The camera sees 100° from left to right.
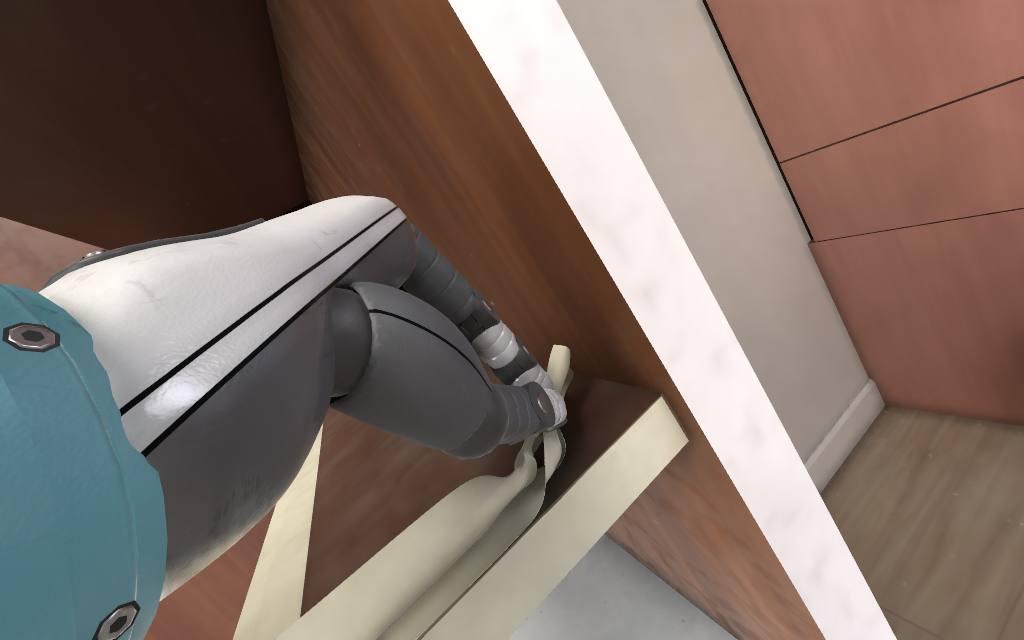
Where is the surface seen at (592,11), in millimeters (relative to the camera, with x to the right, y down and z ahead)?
(170, -653, 906)

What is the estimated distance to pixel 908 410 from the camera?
122.7 centimetres

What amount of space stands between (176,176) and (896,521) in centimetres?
148.4

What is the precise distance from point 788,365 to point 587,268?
3.994ft

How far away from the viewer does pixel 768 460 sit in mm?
182

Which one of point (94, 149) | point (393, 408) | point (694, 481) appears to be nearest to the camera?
point (393, 408)

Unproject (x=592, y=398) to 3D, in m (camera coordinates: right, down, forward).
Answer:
(0.038, 0.037, 0.202)

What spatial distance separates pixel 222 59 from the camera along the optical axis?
280 millimetres

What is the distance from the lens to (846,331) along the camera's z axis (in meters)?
1.235

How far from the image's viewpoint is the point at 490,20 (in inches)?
5.28

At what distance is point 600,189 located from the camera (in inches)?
5.90

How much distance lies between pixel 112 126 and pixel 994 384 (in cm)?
161.3

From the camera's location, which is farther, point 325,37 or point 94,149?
point 94,149

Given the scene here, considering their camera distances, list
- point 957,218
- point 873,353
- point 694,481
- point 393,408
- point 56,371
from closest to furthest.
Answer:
point 56,371 < point 393,408 < point 694,481 < point 957,218 < point 873,353

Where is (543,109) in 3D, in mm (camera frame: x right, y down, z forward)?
(10, -69, 141)

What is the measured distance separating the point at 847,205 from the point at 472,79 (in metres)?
1.222

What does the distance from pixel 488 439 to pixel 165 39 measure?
29.3 cm

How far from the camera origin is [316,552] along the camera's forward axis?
9.09 inches

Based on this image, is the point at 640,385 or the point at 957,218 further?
the point at 957,218

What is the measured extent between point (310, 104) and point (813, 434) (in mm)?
1388

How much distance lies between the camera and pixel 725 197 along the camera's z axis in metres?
1.053

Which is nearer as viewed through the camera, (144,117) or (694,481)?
(694,481)

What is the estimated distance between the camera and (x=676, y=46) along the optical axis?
0.994m
